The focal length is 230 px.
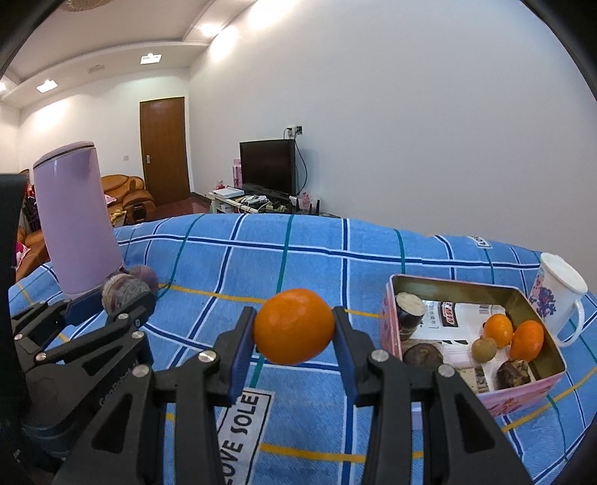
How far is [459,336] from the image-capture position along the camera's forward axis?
0.190m

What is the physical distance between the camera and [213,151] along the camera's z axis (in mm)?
2934

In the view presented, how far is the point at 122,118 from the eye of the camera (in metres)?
2.652

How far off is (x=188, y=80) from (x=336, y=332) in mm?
4981

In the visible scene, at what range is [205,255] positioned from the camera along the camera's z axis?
0.305 m

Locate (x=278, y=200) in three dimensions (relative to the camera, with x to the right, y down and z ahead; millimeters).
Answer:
(-105, -429, 1748)

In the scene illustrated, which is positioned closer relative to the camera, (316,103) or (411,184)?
(411,184)

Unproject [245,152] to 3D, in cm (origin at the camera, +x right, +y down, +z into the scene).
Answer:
(-44.5, -99.4, 201.0)

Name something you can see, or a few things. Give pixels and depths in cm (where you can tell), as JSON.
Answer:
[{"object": "white label", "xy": [239, 422], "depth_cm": 13.1}, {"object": "kettle", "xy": [78, 224]}, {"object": "white flowered mug", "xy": [558, 295]}, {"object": "open pink tin", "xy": [466, 285], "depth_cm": 20.8}, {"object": "purple fruit", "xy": [146, 278]}]

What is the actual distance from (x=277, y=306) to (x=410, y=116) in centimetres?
134.3

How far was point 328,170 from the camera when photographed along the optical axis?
60.76 inches

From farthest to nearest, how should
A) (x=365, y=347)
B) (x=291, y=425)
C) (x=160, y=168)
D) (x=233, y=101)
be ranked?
(x=160, y=168) > (x=233, y=101) > (x=291, y=425) > (x=365, y=347)

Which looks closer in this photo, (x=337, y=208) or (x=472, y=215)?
(x=472, y=215)

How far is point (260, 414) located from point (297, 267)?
183mm

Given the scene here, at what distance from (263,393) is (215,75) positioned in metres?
3.604

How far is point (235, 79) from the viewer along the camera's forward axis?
204.5 cm

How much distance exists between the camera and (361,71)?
104.7 centimetres

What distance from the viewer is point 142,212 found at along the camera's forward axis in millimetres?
2687
